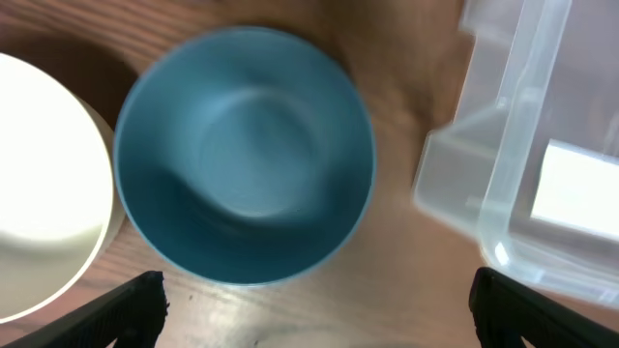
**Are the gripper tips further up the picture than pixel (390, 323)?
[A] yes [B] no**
A

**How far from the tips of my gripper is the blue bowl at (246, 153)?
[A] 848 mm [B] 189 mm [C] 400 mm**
B

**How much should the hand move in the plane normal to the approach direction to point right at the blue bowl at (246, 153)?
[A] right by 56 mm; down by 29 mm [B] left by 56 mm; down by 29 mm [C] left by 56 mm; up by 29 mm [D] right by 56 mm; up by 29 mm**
B

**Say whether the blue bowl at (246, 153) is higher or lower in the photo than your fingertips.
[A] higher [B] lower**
A

